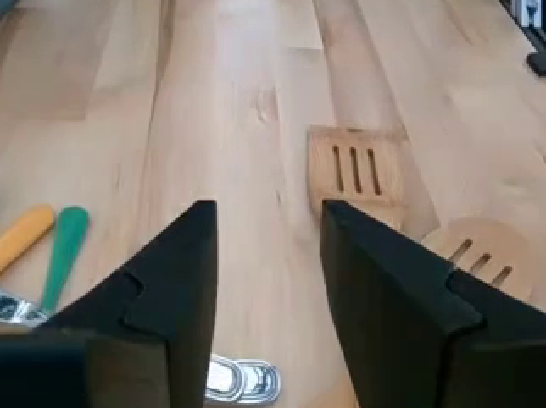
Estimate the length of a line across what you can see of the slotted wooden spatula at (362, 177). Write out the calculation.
Actual size ≈ 6.1 cm
Edges: (308, 175), (401, 180)
Apparent size = √((401 − 308)² + (180 − 175)²) = 93 px
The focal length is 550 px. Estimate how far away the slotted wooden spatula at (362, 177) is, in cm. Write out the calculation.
Depth = focal length × actual size / apparent size = 550 × 6.1 / 93 = 36.1 cm
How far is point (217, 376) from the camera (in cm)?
25.3
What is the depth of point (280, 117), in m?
0.402
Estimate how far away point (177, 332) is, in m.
0.062
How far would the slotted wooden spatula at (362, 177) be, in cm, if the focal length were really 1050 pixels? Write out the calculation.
Depth = focal length × actual size / apparent size = 1050 × 6.1 / 93 = 68.9 cm
